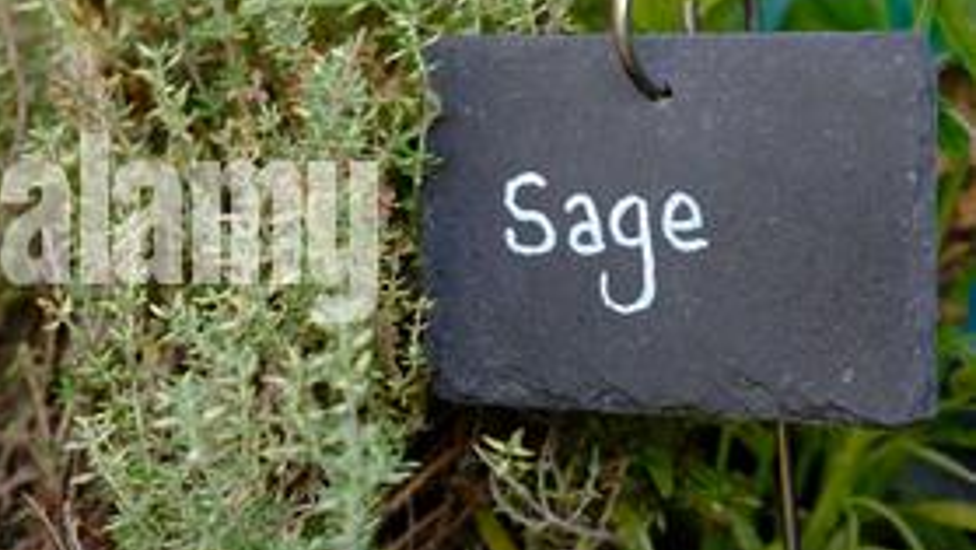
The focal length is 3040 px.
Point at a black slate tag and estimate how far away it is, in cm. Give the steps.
Location: (687, 225)
Opposite edges: (425, 215), (935, 236)
Apparent size = √((935 − 425)² + (236 − 215)²) = 510 px
Real size ≈ 9.8 cm
Distance from the camera = focal length × real size / apparent size = 3040 × 9.8 / 510 = 58.4 cm
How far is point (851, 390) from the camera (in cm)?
57.2
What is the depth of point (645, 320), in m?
0.586
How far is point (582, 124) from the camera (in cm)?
59.0
